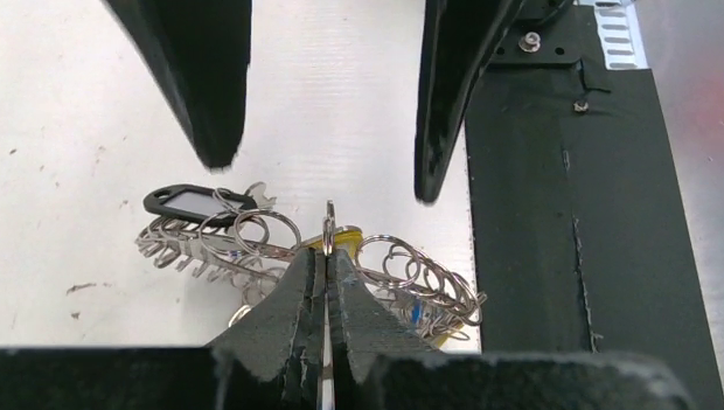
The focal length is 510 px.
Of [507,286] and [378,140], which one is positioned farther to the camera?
[378,140]

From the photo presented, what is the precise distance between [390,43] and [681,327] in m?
0.245

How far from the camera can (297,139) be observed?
320 mm

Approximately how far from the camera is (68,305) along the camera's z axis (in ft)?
0.921

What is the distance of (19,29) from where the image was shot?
340mm

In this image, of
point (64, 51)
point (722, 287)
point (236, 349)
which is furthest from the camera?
point (64, 51)

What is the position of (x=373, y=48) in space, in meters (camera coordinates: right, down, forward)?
(0.007, -0.106, 0.345)

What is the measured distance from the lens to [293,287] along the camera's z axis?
107 millimetres

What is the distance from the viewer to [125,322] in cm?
27.9

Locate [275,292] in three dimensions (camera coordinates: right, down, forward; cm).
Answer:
(-1.8, 1.8, 10.5)

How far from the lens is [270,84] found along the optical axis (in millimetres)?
333

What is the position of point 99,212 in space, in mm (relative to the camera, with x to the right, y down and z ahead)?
(-160, 4, 299)

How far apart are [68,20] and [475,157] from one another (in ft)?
0.978

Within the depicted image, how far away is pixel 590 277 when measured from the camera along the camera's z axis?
0.978 feet

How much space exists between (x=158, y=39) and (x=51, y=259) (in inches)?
9.78

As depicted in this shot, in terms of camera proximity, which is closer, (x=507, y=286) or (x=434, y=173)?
(x=434, y=173)

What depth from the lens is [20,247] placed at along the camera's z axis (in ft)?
0.952

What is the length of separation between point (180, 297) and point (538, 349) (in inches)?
7.97

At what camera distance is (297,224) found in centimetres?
30.1

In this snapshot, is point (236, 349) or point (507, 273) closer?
point (236, 349)

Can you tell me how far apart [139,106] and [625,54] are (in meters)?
0.328

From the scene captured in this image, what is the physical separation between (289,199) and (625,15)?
0.881 ft

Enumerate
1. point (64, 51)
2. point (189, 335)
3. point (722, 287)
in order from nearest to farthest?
point (189, 335) → point (722, 287) → point (64, 51)
